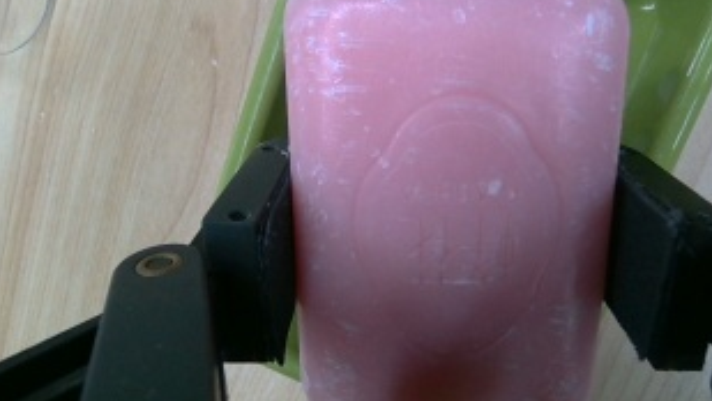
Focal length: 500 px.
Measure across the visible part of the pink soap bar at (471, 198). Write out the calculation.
True span ≈ 4.7 cm
Opposite edges: (293, 196), (611, 200)
Apparent span = √((611 - 293)² + (200 - 196)²) = 318 px
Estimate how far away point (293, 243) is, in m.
0.077
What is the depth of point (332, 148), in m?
0.067
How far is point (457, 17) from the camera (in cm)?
6.4
